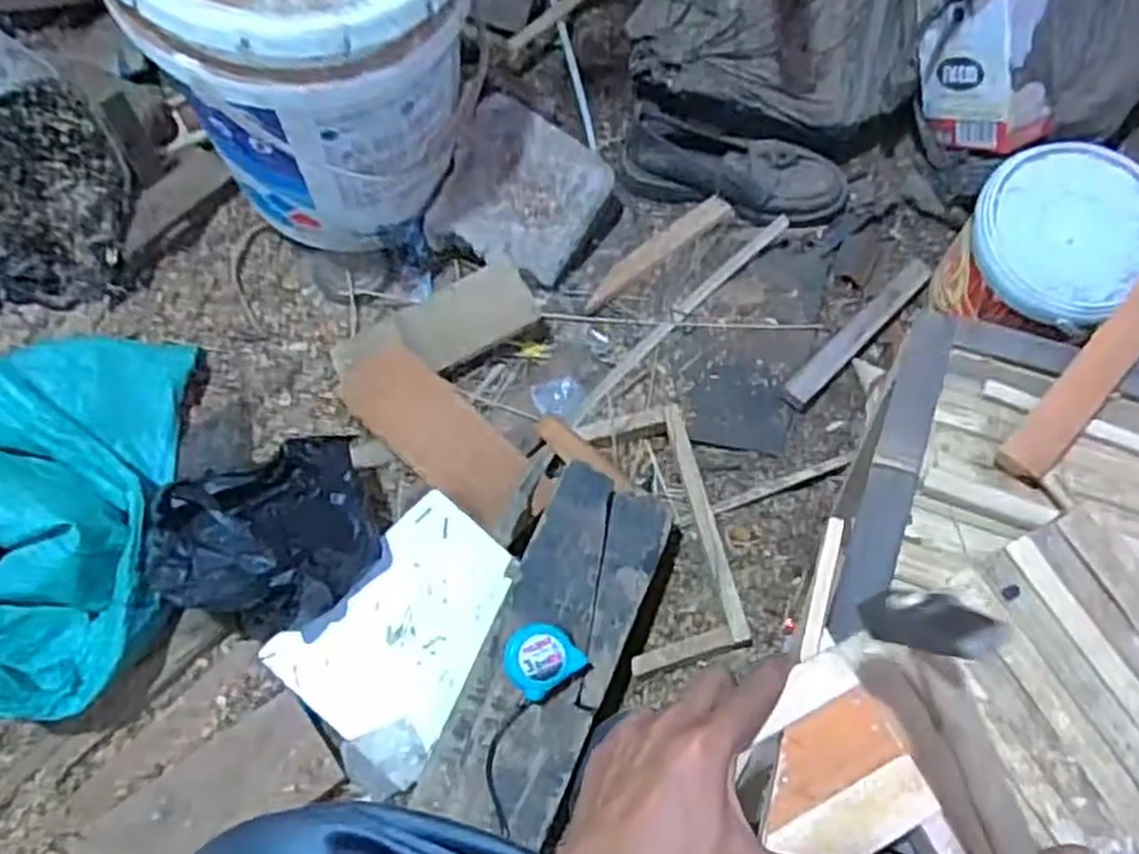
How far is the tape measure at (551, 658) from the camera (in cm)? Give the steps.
Endpoints: (509, 682), (571, 638)
Physical span ≈ 6.5 cm
Span in the image = √((571 − 509)² + (682 − 638)²) = 76 px
Focal length ≈ 820 px
Distance = focal length × physical span ÷ span in the image = 820 × 6.5 ÷ 76 = 70.1 cm
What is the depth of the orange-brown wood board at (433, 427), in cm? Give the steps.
Endpoints: (346, 367), (511, 514)
Physical span ≈ 22.4 cm
Span in the image = √((511 − 346)² + (514 − 367)²) = 221 px
Distance = focal length × physical span ÷ span in the image = 820 × 22.4 ÷ 221 = 83.1 cm
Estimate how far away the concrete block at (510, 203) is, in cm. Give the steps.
Endpoints: (455, 151), (616, 220)
Physical span ≈ 20.5 cm
Span in the image = √((616 − 455)² + (220 − 151)²) = 175 px
Distance = focal length × physical span ÷ span in the image = 820 × 20.5 ÷ 175 = 96.1 cm
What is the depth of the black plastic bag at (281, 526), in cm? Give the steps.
Endpoints: (149, 585), (378, 499)
Physical span ≈ 22.1 cm
Span in the image = √((378 − 149)² + (585 − 499)²) = 245 px
Distance = focal length × physical span ÷ span in the image = 820 × 22.1 ÷ 245 = 74.0 cm
